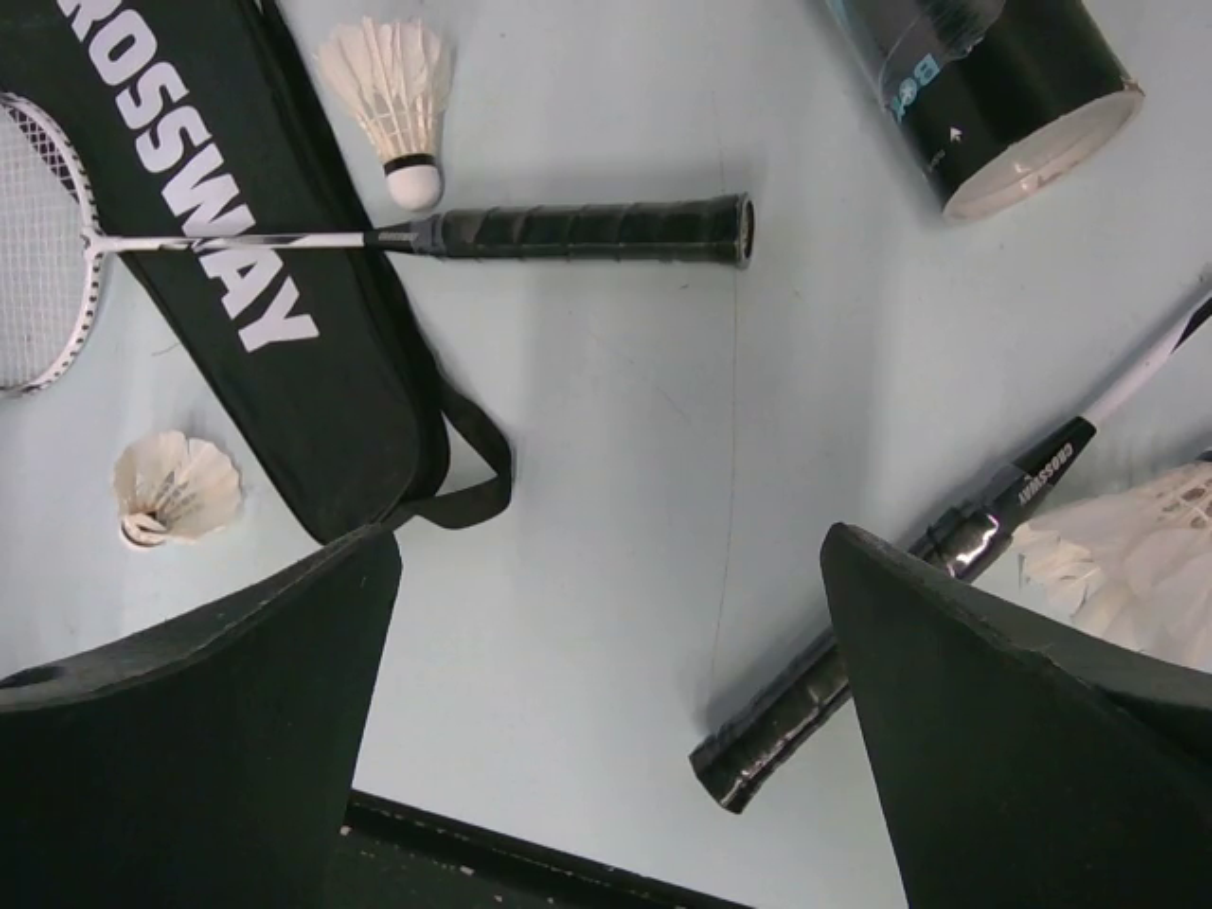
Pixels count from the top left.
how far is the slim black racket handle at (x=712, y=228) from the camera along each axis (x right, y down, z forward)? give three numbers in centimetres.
[4.1, -9.5, 30.5]
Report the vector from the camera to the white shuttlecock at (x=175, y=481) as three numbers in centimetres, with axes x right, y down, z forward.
[-25.6, 1.3, 42.7]
